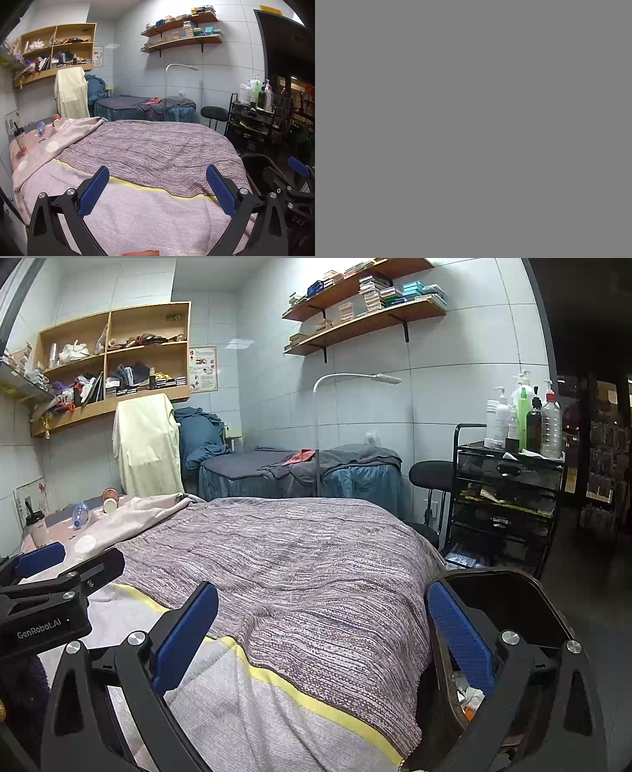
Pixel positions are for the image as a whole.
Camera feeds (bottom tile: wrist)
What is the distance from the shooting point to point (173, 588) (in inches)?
12.88

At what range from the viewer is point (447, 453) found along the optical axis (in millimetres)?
1161

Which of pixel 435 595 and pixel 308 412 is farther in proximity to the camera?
pixel 308 412

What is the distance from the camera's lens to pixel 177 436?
62.35 inches

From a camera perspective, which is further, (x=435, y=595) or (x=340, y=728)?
(x=340, y=728)

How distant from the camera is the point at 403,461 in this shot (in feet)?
4.570

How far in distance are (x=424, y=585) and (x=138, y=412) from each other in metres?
1.899

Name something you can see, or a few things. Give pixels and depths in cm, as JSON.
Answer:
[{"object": "dark trash bin", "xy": [511, 610], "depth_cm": 34.8}]

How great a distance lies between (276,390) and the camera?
2252 millimetres

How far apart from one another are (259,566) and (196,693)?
0.275 metres

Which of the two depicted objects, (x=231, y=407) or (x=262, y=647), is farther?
(x=231, y=407)

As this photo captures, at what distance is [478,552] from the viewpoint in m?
0.713

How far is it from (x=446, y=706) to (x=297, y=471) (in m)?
0.938

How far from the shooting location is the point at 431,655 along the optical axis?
0.863ft

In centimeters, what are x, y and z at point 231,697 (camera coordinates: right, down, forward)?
(-6.3, 13.3, 15.1)

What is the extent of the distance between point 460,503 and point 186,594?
75.6 centimetres

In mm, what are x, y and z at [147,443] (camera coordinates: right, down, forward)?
(-1105, -456, 1411)

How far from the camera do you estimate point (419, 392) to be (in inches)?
46.70
